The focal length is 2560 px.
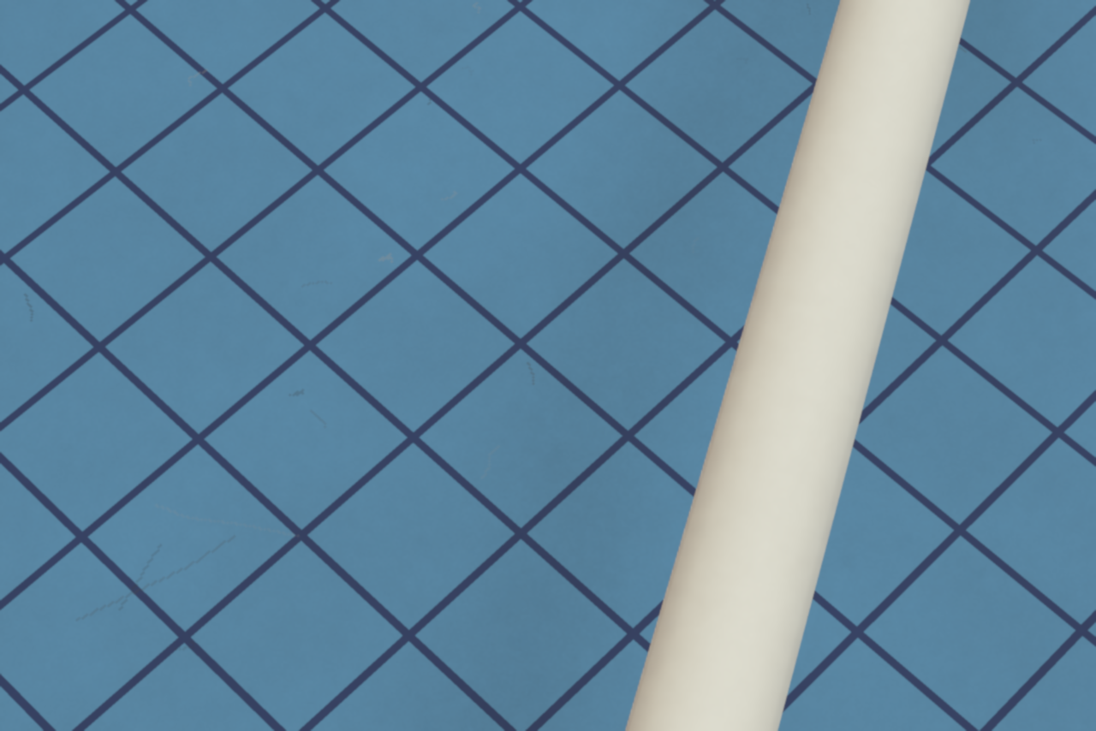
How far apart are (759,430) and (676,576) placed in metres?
0.021

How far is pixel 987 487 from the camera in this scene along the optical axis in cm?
55.8

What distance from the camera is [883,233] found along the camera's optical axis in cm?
33.7

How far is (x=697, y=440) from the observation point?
22.19 inches

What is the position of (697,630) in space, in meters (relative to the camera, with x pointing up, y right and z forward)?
(-0.032, 0.018, 0.307)

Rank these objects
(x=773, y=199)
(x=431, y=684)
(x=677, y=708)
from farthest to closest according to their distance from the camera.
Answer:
1. (x=773, y=199)
2. (x=431, y=684)
3. (x=677, y=708)

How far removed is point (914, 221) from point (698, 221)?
0.164ft

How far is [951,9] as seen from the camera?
0.356m

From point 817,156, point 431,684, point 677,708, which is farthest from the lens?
point 431,684

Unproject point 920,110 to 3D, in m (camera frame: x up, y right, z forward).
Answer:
(0.034, 0.050, 0.347)

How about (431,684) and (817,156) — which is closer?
(817,156)

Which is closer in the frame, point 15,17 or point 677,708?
point 677,708

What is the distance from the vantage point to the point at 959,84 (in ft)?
2.004

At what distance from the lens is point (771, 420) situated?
0.321 metres

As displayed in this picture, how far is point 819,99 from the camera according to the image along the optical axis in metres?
0.350

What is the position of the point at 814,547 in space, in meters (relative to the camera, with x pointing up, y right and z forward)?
(-0.022, 0.033, 0.317)

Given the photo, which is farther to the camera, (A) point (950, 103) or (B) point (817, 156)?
(A) point (950, 103)

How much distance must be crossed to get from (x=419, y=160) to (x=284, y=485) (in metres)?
0.090

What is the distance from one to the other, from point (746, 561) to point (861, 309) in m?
0.040

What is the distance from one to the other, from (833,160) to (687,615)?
2.71 inches

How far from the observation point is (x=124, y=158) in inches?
23.67

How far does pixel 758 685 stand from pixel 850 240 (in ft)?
0.208

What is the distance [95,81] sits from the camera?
0.612 metres
